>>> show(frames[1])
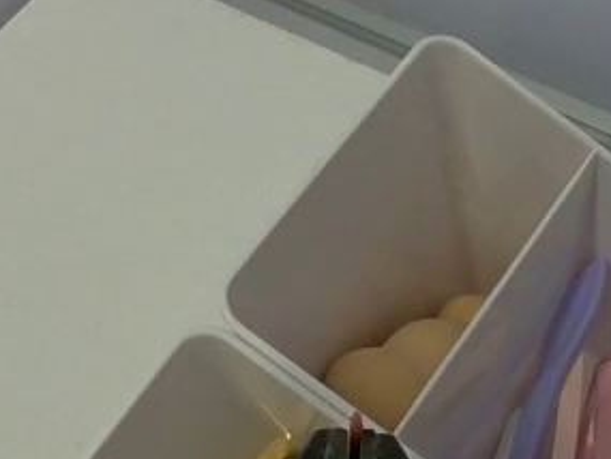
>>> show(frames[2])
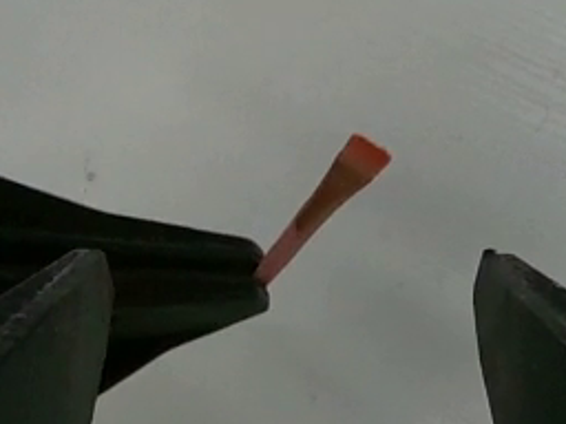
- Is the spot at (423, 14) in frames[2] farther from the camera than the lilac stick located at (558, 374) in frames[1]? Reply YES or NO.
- YES.
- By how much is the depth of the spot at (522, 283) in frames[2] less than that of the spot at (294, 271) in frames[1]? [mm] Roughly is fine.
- 90 mm.
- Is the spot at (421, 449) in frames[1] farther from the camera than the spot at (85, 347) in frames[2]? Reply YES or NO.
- YES.
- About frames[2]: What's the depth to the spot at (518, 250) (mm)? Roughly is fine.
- 383 mm.
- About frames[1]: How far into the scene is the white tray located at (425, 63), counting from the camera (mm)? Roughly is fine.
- 223 mm.
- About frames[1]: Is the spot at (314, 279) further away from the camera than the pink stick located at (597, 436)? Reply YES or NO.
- NO.
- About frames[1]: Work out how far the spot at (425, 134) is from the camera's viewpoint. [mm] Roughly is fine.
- 237 mm.
